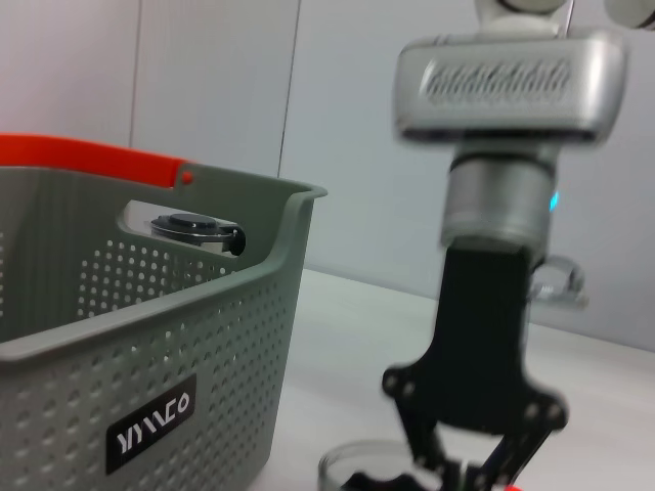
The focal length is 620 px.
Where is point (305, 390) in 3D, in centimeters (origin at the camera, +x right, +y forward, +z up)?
(-1.4, 55.0, -12.4)

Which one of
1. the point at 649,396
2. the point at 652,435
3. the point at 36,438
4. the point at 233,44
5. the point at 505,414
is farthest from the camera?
the point at 233,44

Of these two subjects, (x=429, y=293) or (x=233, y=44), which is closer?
(x=233, y=44)

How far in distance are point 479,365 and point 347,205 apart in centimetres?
64.8

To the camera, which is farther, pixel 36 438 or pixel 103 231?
pixel 103 231

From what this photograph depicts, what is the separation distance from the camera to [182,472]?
29.5cm

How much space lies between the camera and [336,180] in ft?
3.13

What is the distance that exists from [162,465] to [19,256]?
27.0 cm

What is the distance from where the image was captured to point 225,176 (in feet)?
1.45

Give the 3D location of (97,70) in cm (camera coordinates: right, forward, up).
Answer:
(-20.4, 57.5, 16.4)

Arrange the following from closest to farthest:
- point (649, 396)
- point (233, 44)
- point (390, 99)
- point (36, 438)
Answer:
point (36, 438) < point (649, 396) < point (233, 44) < point (390, 99)

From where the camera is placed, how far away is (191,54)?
706 mm

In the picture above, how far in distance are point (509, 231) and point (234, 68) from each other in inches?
21.99

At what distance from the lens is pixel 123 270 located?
0.48 m

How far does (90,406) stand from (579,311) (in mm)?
757

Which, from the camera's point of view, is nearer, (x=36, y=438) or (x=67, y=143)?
(x=36, y=438)

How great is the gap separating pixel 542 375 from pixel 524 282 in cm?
38.6

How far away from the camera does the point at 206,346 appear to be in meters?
0.29

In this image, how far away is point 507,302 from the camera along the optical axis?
1.052ft

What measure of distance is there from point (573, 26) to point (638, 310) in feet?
1.24

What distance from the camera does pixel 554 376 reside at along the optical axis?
2.189 feet

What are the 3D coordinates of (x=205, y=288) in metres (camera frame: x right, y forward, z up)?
(-0.051, 0.273, -0.017)

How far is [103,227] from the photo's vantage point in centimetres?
48.2
